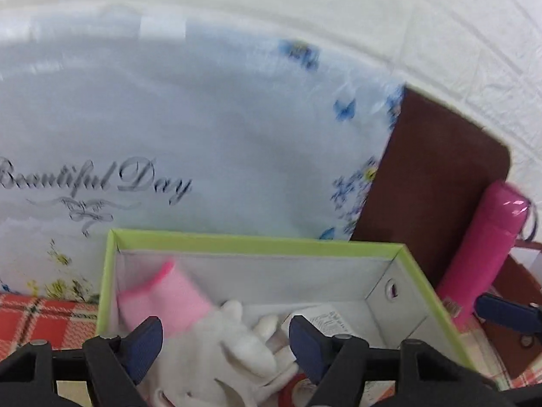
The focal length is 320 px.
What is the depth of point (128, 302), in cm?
26.5
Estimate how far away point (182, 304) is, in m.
0.266
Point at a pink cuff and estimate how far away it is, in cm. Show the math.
Pixel: (171, 297)
Endpoints: (127, 327), (193, 284)
Apparent size = √((193 - 127)² + (327 - 284)²) = 79 px
True size ≈ 6.9 cm
Distance = focal length · true size / apparent size = 320 · 6.9 / 79 = 27.9 cm
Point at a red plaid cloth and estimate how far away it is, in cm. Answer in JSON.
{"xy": [6, 320], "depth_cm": 25.0}
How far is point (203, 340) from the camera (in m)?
0.243
